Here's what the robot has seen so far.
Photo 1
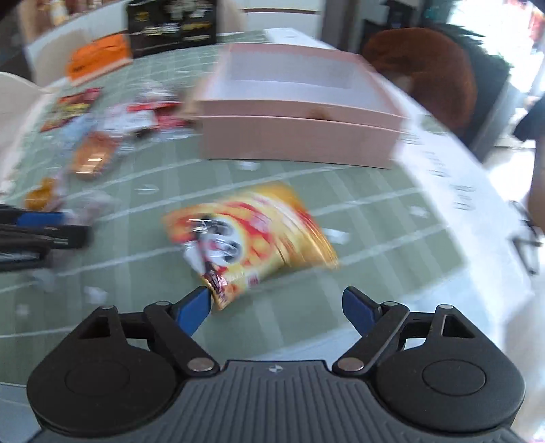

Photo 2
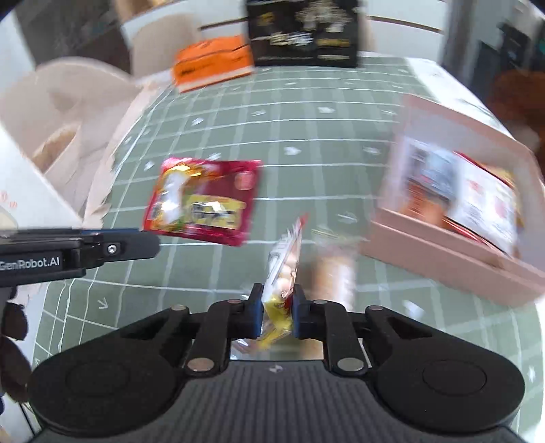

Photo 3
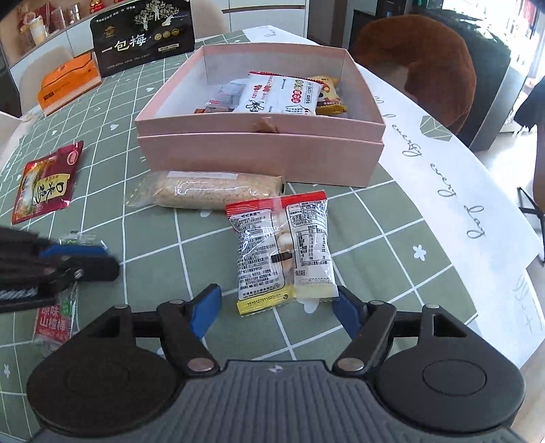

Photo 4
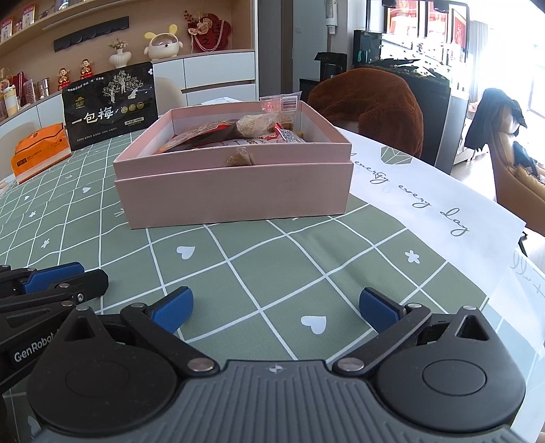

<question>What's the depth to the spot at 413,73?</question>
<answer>150.2 cm</answer>
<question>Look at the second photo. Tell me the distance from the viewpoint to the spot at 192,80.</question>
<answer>43.0 cm</answer>
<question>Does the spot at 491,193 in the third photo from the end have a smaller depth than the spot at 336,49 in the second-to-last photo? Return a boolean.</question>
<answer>true</answer>
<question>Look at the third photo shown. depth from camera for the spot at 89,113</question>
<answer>32.0 cm</answer>
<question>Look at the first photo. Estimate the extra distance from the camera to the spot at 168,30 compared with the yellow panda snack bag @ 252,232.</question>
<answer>27.7 cm</answer>
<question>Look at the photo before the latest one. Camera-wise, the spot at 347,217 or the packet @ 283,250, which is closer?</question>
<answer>the packet @ 283,250</answer>
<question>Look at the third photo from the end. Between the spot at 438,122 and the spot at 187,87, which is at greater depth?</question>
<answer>the spot at 187,87</answer>
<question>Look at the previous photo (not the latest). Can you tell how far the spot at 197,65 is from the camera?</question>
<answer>27.0 cm</answer>
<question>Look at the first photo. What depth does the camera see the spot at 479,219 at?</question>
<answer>23.5 cm</answer>
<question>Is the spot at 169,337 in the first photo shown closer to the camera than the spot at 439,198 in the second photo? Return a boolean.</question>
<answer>true</answer>
